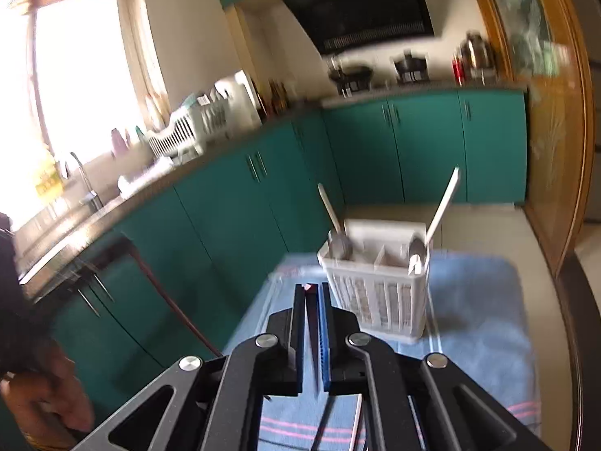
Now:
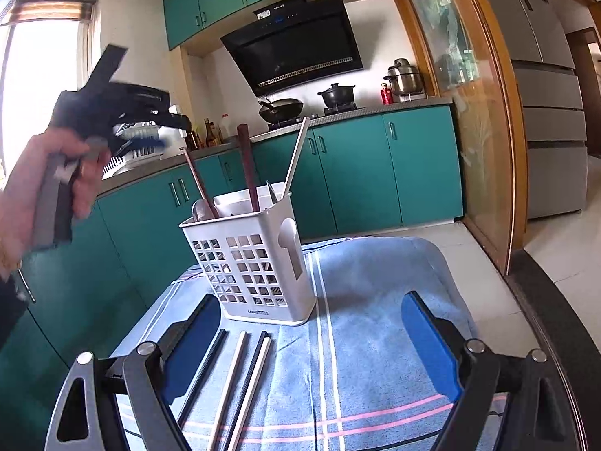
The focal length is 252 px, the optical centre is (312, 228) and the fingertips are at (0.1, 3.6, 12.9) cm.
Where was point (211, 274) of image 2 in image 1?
[344, 297]
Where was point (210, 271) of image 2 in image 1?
[343, 295]
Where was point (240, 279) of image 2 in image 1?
[374, 308]
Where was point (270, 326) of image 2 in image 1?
[389, 340]
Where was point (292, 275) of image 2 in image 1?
[421, 307]
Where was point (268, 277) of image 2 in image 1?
[404, 312]
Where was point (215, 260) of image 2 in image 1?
[354, 290]
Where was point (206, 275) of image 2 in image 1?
[335, 294]
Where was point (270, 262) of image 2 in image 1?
[411, 305]
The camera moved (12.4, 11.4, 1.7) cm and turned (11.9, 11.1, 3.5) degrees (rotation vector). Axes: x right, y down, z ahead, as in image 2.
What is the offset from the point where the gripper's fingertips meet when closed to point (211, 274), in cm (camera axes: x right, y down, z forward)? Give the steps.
Match in image 1: (344, 297)
Lens distortion: too large to triangulate
Depth by eye ~ 31.4 cm
Right of the camera ~ -13.6 cm
Down from the camera ~ 6.2 cm
From the fingertips = (right, down, depth) - fingertips = (-13.6, 6.2, 31.4) - (0.1, 3.6, 12.9) = (-13.7, 2.6, 18.5) cm
Would closing now pinch that exact spot? no
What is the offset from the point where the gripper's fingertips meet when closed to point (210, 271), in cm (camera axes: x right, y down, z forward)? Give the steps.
Match in image 1: (343, 295)
Lens distortion: too large to triangulate
Depth by eye ~ 31.3 cm
Right of the camera ~ -13.7 cm
Down from the camera ~ 5.8 cm
From the fingertips = (right, down, depth) - fingertips = (-13.7, 5.8, 31.3) - (0.1, 3.6, 12.9) = (-13.8, 2.2, 18.4) cm
Would closing now pinch that exact spot? no
